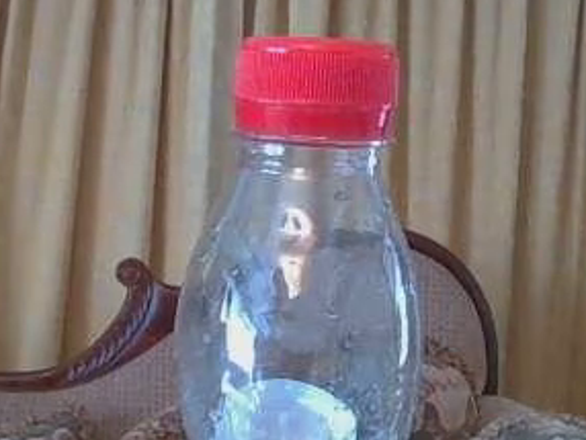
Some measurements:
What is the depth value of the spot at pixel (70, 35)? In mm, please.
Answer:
About 2265 millimetres.
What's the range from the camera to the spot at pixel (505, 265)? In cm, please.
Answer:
About 235.5 centimetres.
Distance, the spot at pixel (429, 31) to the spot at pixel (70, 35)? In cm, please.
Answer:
About 102.5 centimetres.
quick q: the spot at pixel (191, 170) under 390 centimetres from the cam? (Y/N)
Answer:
Y.
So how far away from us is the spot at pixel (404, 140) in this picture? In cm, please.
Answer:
About 232.9 centimetres.
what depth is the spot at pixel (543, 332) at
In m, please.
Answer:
About 2.401 metres.
